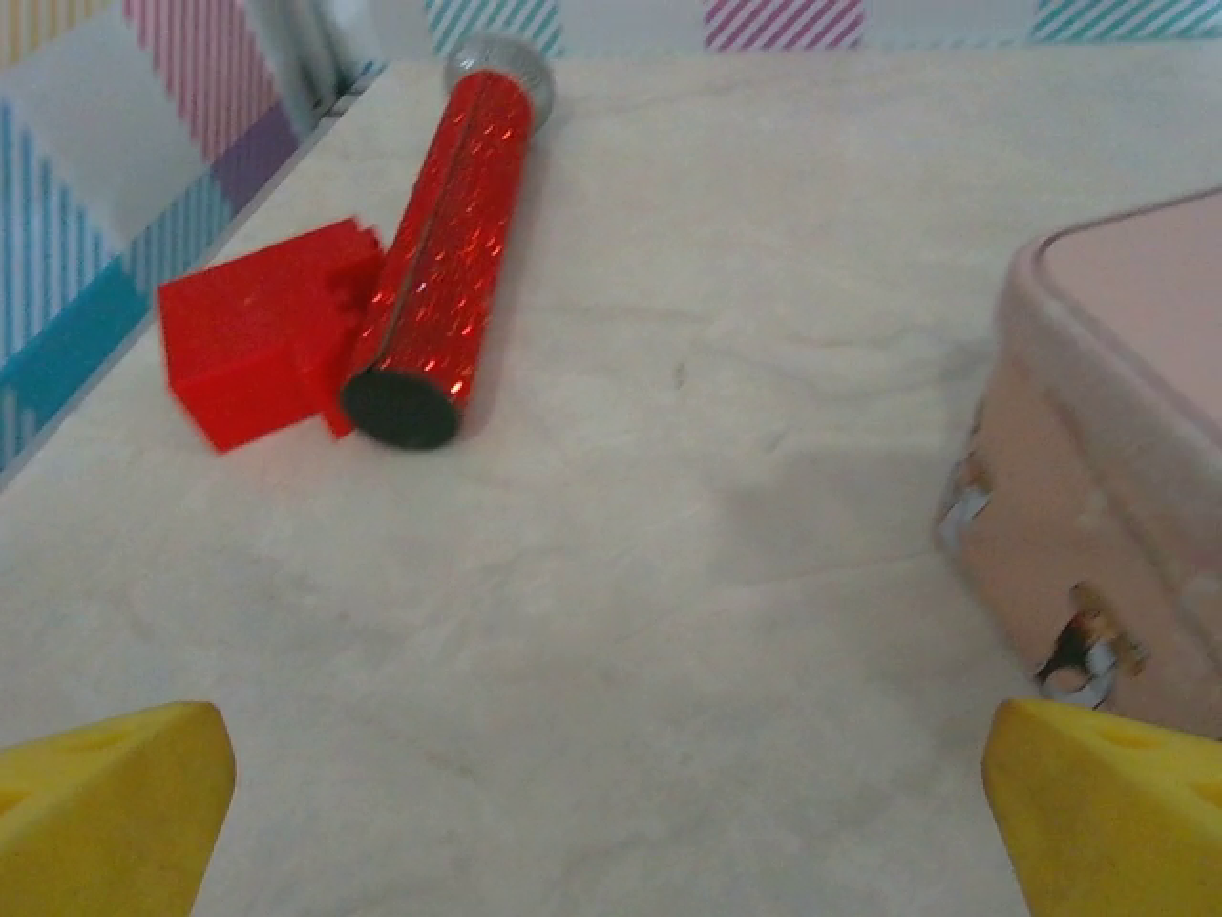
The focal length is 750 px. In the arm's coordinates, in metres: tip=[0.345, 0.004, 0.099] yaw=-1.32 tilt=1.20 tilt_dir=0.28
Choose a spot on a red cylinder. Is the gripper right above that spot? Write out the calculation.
Red cylinder: pixel (442, 268)
Where the gripper would land: (643, 903)
Gap right in the image ~ -0.056 m
Gap up in the image ~ 0.176 m
Image right, in the arm's axes = (cos(yaw), sin(yaw)) = (cos(-1.32), sin(-1.32)) = (0.248, -0.969)
Image up, in the arm's axes = (-sin(yaw), cos(yaw)) = (0.969, 0.248)
Move = gap right * image right + gap up * image up = -0.056 * (0.248, -0.969) + 0.176 * (0.969, 0.248) = (0.157, 0.098) m
Goal = tip + move = (0.345, 0.004) + (0.157, 0.098) = (0.502, 0.102) m
Length of the move = sqrt(0.157**2 + 0.098**2) = 0.185 m
Lined up (within 0.02 m)? 0.185 >= 0.02, so no
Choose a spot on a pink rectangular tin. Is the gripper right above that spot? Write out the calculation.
Pink rectangular tin: pixel (1127, 497)
Where the gripper would land: (643, 903)
Gap right in the image ~ 0.089 m
Gap up in the image ~ 0.044 m
Image right, in the arm's axes = (cos(yaw), sin(yaw)) = (cos(-1.32), sin(-1.32)) = (0.248, -0.969)
Image up, in the arm's axes = (-sin(yaw), cos(yaw)) = (0.969, 0.248)
Move = gap right * image right + gap up * image up = 0.089 * (0.248, -0.969) + 0.044 * (0.969, 0.248) = (0.065, -0.075) m
Goal = tip + move = (0.345, 0.004) + (0.065, -0.075) = (0.410, -0.071) m
Length of the move = sqrt(0.065**2 + (-0.075)**2) = 0.099 m
Lined up (within 0.02 m)? 0.099 >= 0.02, so no
